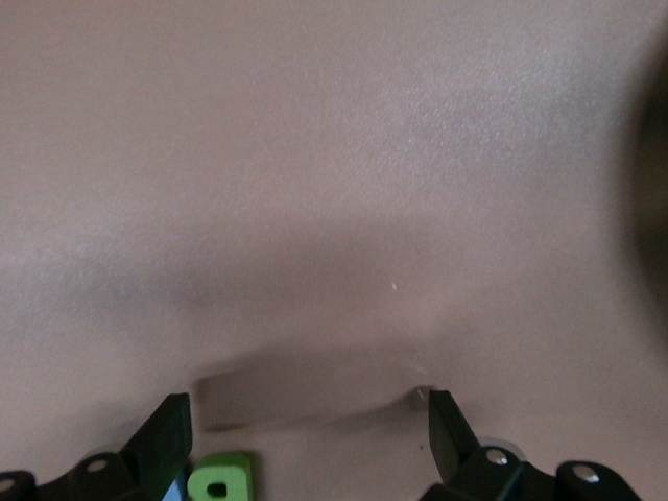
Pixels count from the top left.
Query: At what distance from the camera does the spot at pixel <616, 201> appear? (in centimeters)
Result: approximately 14.0 centimeters
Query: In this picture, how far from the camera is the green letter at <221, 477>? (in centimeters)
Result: approximately 14.9 centimeters
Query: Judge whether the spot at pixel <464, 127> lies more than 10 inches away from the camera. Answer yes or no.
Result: no
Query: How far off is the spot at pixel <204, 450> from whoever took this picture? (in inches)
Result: approximately 6.1 inches
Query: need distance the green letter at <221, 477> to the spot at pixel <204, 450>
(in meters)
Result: approximately 0.012 meters
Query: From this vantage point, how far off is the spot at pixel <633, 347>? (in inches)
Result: approximately 5.8 inches
